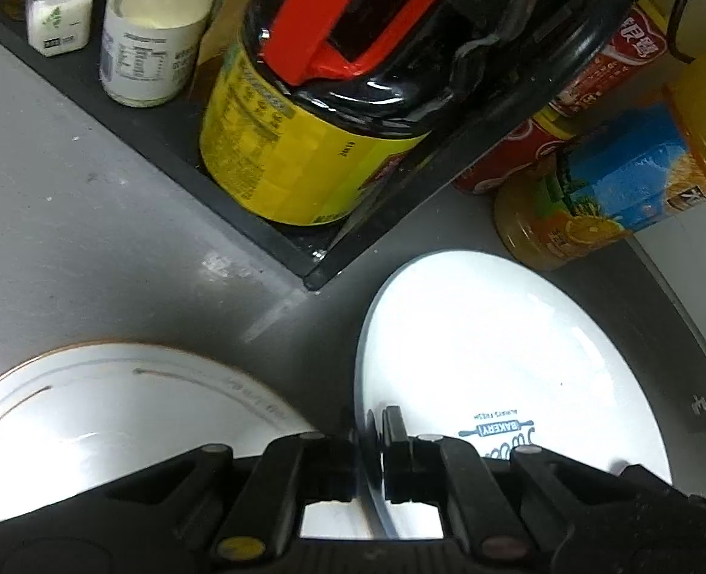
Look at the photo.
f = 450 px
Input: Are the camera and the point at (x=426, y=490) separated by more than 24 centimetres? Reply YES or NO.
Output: NO
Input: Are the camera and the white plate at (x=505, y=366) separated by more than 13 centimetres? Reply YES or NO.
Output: YES
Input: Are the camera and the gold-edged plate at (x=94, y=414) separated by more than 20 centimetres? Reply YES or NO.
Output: NO
